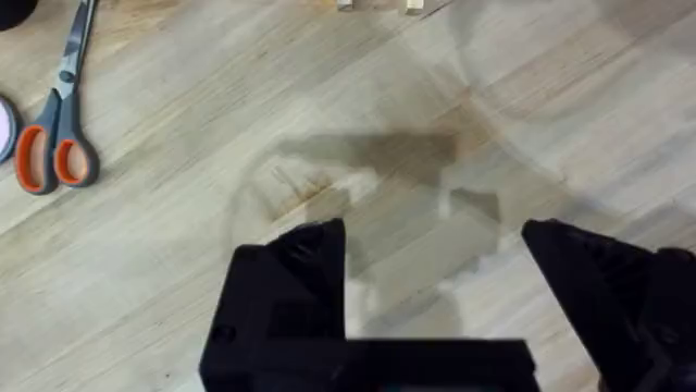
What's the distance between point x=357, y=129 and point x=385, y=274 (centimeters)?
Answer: I get 14.9cm.
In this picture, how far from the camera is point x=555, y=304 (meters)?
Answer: Point x=555, y=304 sits about 0.399m away.
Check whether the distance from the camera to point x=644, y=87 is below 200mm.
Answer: no
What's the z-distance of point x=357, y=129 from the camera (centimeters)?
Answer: Maybe 39.6cm.
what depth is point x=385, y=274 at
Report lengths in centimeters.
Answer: Somewhere near 40.0cm.
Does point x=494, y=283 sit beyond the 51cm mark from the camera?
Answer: no
